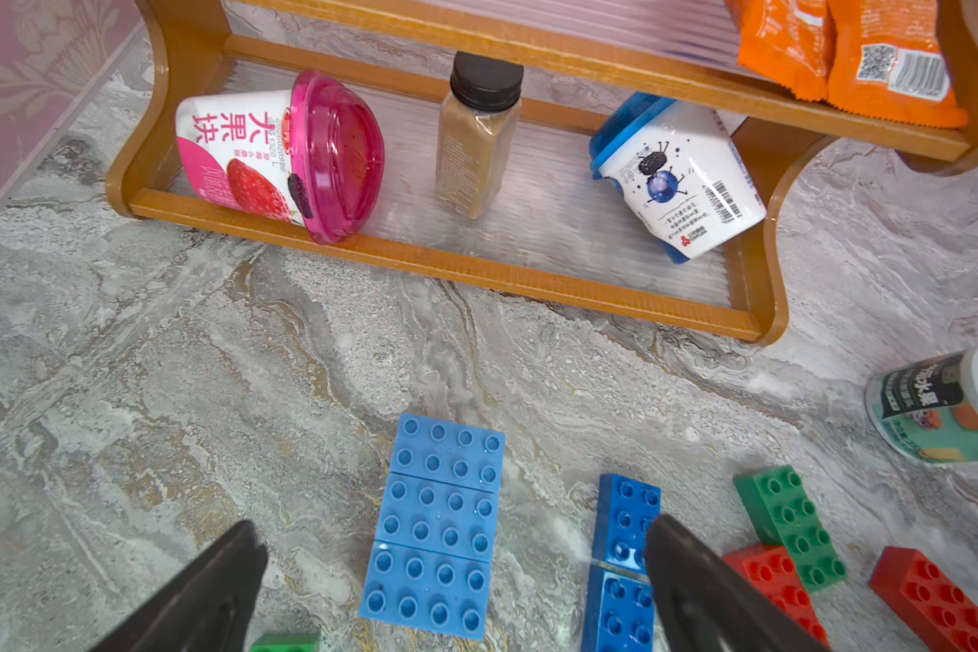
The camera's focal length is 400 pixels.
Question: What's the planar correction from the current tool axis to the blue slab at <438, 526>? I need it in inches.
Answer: Move the gripper 0.4 in left and 4.1 in down.

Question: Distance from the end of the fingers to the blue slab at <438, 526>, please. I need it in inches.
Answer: About 5.2 in straight-line.

